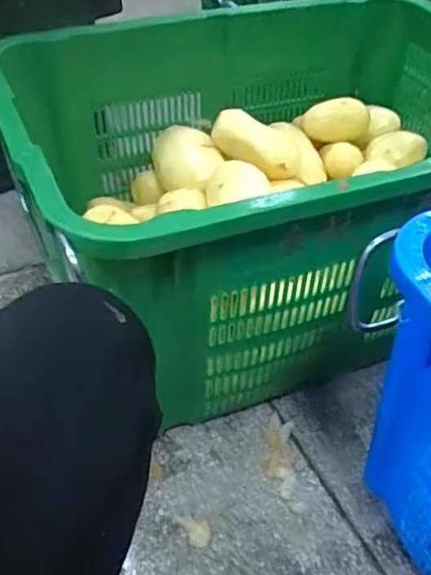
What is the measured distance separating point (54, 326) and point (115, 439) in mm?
86

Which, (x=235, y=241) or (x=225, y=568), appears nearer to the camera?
(x=235, y=241)

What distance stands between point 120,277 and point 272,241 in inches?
5.71

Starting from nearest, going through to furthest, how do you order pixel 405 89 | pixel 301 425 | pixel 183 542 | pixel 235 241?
pixel 235 241
pixel 183 542
pixel 301 425
pixel 405 89

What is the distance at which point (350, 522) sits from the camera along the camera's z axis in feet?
2.239

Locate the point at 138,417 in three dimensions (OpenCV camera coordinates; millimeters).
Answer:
(-51, 86, 388)

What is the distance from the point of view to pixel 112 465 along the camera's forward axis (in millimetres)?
384

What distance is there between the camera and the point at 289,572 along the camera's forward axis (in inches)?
25.17

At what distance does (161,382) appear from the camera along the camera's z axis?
0.681 meters

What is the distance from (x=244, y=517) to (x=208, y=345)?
0.707 ft

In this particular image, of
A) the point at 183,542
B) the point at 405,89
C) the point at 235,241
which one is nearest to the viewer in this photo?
the point at 235,241

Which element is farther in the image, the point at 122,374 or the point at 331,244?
the point at 331,244

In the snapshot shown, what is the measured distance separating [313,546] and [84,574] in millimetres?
357

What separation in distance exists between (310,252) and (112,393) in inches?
11.24

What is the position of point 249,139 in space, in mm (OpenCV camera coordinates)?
(50, -207, 873)

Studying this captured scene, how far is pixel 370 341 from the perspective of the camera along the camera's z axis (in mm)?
760

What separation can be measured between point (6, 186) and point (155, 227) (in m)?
0.756

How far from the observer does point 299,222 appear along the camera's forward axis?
561 millimetres

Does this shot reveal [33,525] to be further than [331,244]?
No

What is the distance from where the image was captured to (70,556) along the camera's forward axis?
1.223ft

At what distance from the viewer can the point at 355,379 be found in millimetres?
832

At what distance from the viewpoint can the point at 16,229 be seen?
1078mm

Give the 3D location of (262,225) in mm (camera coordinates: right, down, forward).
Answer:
(42, -54, 541)
